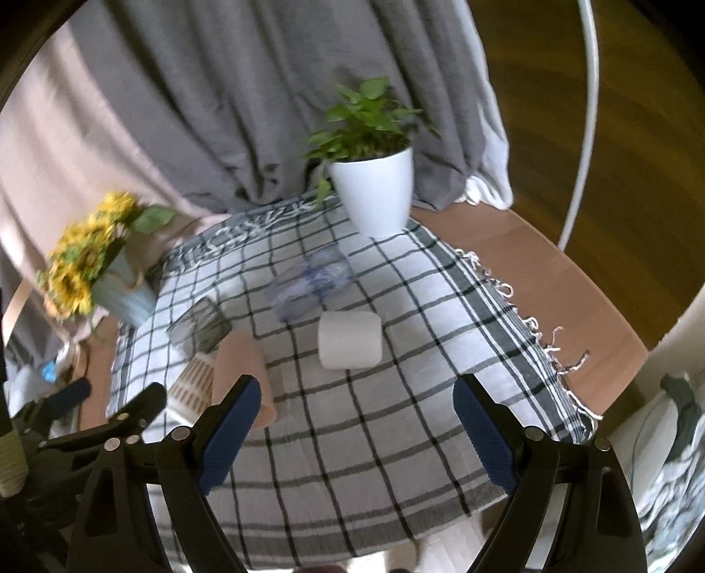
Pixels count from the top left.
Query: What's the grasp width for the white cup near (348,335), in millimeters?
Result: 66 mm
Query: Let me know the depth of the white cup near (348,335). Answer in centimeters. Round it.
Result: 28 cm
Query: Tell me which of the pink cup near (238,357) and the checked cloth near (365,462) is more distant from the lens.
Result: the pink cup
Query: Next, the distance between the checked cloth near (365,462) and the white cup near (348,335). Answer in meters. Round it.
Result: 0.14 m
